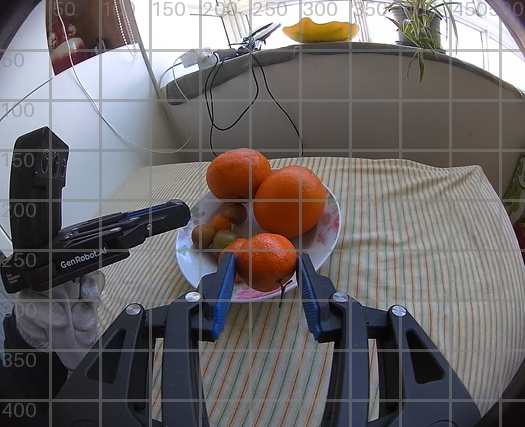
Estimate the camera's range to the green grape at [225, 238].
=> Roughly 19.2 cm.
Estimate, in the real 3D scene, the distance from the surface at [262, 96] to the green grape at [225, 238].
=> Roughly 38.3 cm in a straight line.
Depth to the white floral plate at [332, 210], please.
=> About 18.8 cm from the camera.
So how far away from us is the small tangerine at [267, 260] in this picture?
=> 10.7 cm.
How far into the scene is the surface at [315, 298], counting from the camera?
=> Its depth is about 7.8 cm.
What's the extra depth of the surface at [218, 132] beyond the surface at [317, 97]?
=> Just about 14.9 cm.
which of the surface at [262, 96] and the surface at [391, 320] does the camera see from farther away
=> It's the surface at [262, 96].
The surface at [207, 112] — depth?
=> The camera is 50.8 cm from the surface at [207, 112].
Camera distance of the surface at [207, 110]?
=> Approximately 50.2 cm.
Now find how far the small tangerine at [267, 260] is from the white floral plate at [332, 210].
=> About 10.7 cm apart.
